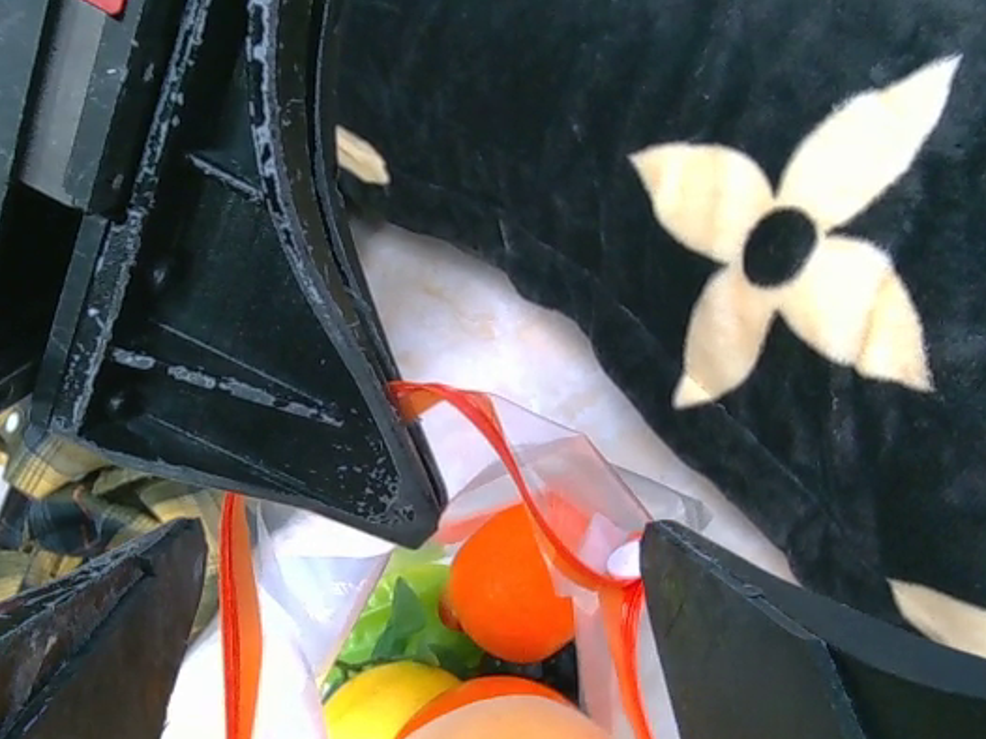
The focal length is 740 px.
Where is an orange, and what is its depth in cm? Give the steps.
Location: (507, 606)
Opposite edges: (474, 531), (537, 659)
Size in the image = √((537 - 474)² + (659 - 531)²) = 143 px
Real size ≈ 5.6 cm
Distance from the camera = focal length × real size / size in the image = 740 × 5.6 / 143 = 29.0 cm
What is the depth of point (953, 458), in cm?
27.8
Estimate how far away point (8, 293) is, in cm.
12.4
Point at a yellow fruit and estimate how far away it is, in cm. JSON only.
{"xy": [370, 709], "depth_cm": 29.1}
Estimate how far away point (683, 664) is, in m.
0.127
